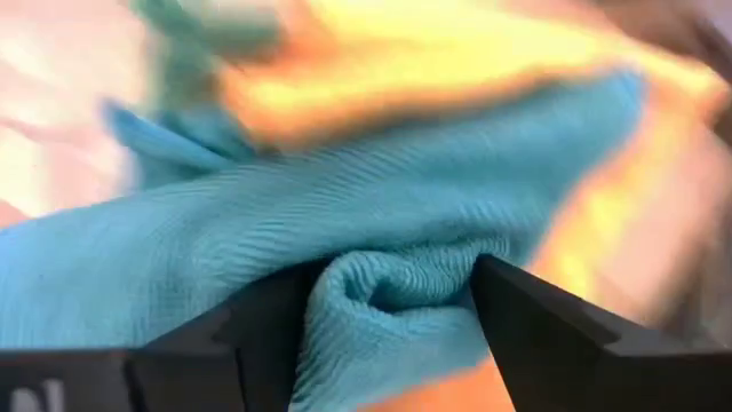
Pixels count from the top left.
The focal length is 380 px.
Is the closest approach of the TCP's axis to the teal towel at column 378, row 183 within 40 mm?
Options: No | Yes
Yes
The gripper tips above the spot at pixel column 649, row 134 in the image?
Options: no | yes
no
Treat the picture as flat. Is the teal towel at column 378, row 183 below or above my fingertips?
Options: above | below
above
